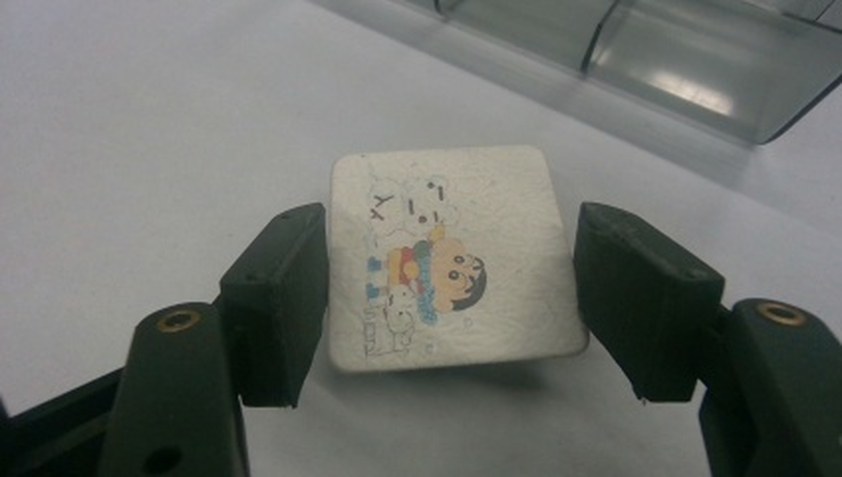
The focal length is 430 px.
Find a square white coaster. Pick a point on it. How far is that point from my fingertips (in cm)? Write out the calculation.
Where the fingertips would meet: at (454, 263), depth ≈ 11.2 cm
Square white coaster: at (453, 281), depth ≈ 8.9 cm
Forward = object depth - fingertip depth = 8.9 - 11.2 = -2.3 cm
Right of the fingertips ≈ -0.2 cm
Down from the fingertips ≈ 0.2 cm
Straight-line distance = √(forward² + right² + down²) = √((-2.3)² + (-0.2)² + 0.2²) = 2.3 cm
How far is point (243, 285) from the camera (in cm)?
6.5
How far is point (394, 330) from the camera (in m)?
0.085
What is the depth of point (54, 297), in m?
0.115
